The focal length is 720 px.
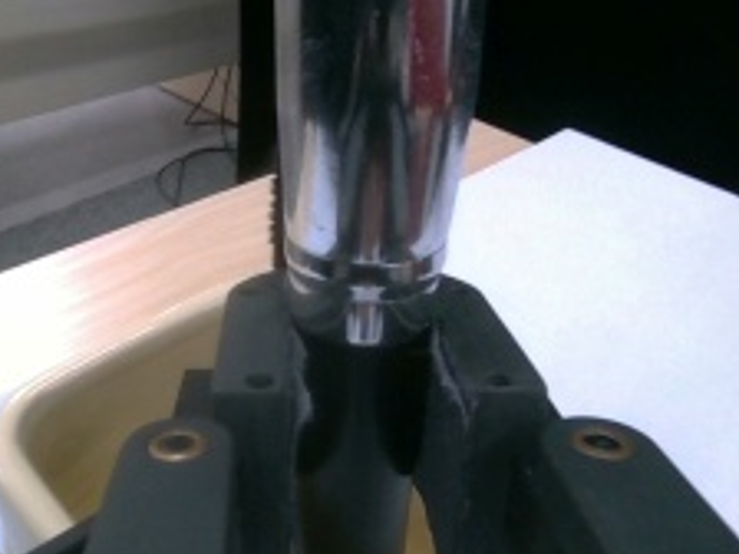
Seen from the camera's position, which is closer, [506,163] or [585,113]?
[506,163]

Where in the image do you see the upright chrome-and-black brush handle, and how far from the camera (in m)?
[374, 140], 0.075 m

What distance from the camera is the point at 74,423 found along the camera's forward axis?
0.412 ft

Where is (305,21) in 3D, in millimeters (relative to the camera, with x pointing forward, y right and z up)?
(71, -7, 25)

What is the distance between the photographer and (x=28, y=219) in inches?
60.72

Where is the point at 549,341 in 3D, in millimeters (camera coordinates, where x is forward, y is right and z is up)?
(340, 81, -30)

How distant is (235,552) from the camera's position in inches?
2.49

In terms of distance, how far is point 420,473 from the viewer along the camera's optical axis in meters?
0.093

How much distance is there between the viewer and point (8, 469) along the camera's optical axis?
0.343ft

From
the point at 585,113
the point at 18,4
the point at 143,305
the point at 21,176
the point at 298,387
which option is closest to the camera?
the point at 298,387

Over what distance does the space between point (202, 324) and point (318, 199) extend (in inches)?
2.93

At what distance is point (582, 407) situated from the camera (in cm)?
30.5

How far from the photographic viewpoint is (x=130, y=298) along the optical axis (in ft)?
1.124

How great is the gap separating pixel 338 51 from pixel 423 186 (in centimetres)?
1.7

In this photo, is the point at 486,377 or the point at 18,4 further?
the point at 18,4

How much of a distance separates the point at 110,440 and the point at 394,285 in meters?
0.081

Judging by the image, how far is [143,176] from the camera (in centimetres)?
178.5

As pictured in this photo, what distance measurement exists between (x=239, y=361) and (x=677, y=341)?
319mm
